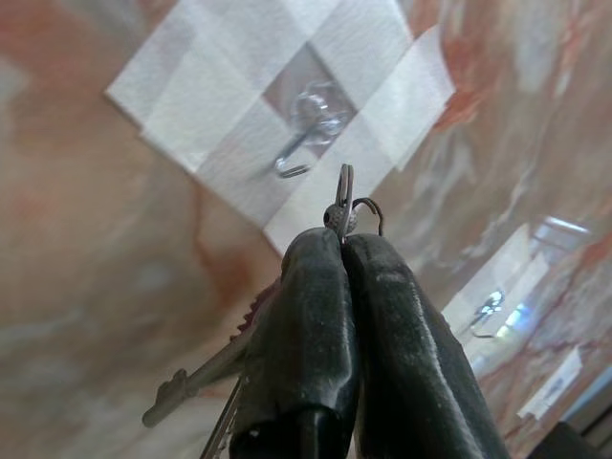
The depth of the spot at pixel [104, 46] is 0.094m.
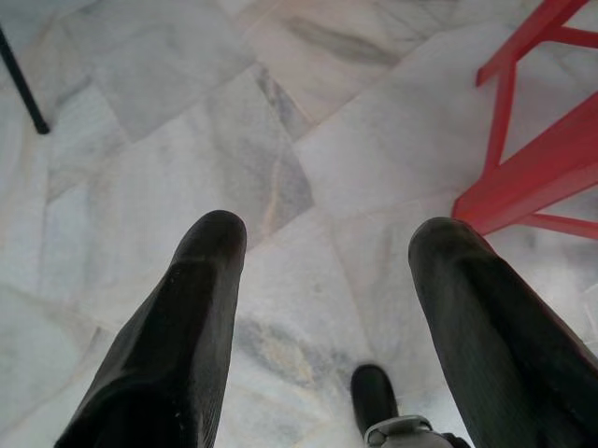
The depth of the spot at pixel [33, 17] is 0.886m.
